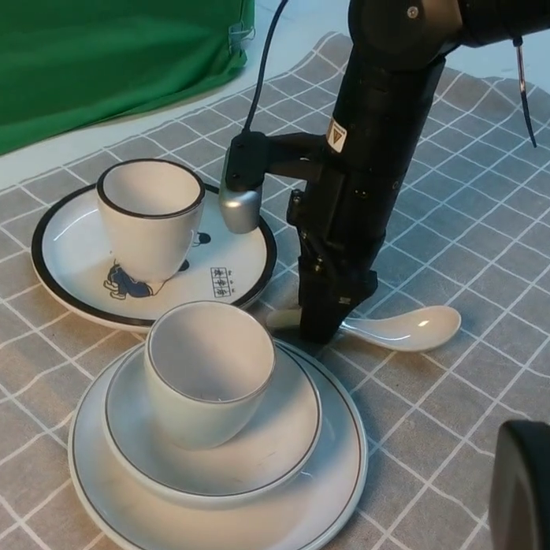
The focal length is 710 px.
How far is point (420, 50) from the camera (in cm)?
38.2
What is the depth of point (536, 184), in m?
0.753
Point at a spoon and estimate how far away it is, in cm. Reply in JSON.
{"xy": [419, 329], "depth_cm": 53.8}
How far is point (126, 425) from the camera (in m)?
0.417
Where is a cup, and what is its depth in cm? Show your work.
Location: (209, 345)
Edge pixels: (209, 301), (209, 447)
Size in the image = 447 - 301 = 146 px
Real size ≈ 8.5 cm
Depth = focal length × real size / size in the image = 710 × 8.5 / 146 = 41.3 cm
